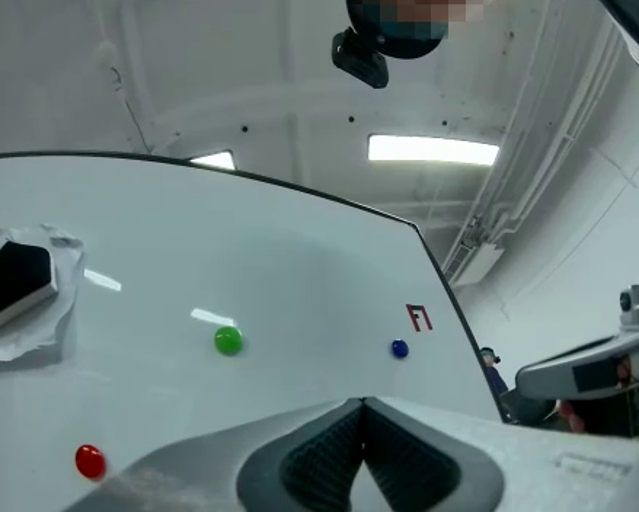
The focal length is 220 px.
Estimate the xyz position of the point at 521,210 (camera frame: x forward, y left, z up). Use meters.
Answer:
(1.969, -2.363, 0.634)

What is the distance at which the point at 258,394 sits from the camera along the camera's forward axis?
203 mm

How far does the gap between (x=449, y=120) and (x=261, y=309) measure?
9.294 ft

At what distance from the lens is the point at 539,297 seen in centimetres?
215.6

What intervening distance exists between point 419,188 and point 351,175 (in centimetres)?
93.3

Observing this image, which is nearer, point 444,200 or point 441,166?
point 441,166

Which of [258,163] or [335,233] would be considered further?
[258,163]

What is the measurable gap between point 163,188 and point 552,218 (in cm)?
377.9

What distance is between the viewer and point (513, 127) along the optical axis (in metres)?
1.76

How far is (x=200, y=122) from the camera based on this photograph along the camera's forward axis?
2057mm

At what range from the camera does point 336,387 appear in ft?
0.76

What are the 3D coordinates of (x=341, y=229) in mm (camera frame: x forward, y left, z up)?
(467, -46, 58)

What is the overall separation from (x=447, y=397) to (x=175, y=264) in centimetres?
44.3

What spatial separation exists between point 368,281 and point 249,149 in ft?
8.07

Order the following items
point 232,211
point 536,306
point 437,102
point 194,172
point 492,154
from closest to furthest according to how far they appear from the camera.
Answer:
point 232,211, point 194,172, point 492,154, point 437,102, point 536,306

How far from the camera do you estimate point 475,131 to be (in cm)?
208.8

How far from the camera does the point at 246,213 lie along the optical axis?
39.5 cm

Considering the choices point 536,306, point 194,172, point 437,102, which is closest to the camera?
point 194,172

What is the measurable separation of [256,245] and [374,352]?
244 mm

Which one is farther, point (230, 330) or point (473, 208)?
point (473, 208)

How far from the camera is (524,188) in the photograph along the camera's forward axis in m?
2.01

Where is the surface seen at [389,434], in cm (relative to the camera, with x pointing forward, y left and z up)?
(7.0, -2.7, -7.3)

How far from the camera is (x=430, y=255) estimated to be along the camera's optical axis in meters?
0.55
